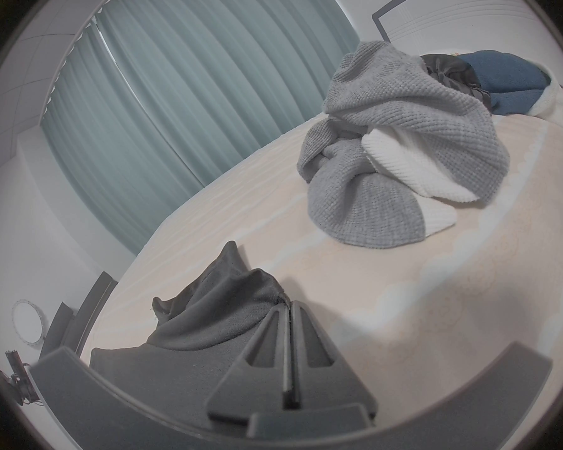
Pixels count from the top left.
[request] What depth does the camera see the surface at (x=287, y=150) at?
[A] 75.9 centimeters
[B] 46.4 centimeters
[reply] [B]
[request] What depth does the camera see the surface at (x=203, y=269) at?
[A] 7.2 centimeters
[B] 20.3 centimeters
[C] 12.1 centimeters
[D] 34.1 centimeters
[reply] [B]
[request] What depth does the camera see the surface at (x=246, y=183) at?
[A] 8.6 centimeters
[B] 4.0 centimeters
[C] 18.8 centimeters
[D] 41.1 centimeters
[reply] [D]
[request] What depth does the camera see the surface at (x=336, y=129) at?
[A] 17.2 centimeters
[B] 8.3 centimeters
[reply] [A]
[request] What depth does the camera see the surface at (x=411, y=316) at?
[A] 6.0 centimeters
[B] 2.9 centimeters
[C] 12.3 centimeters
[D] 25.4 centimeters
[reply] [A]
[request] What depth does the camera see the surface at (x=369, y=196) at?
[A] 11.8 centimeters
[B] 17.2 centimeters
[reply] [A]
